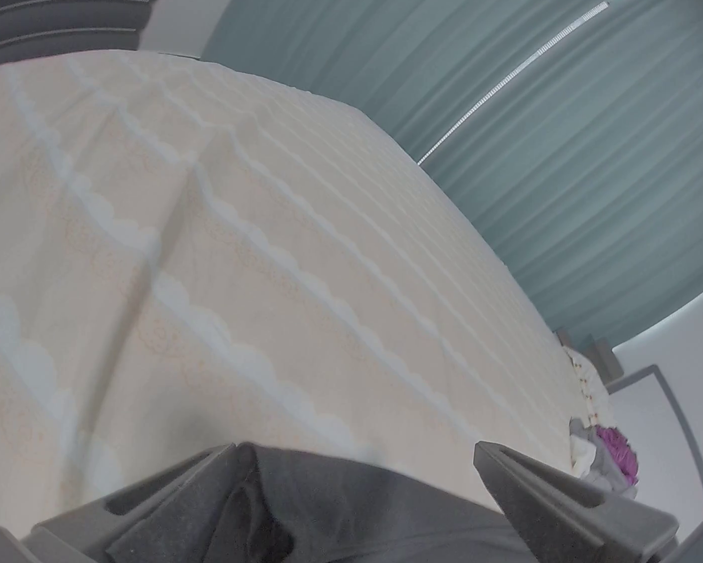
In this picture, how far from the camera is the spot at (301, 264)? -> It's 0.187 metres away.
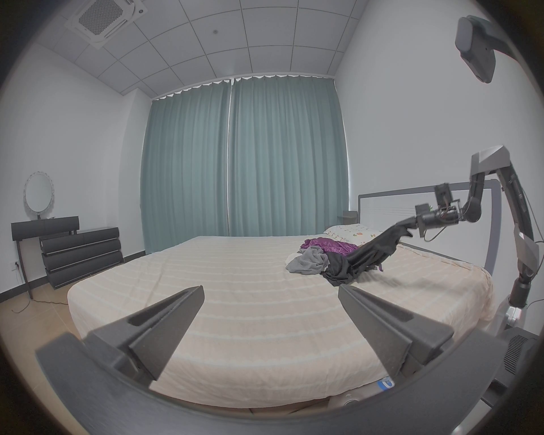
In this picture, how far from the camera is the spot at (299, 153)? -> It's 1.890 metres away.
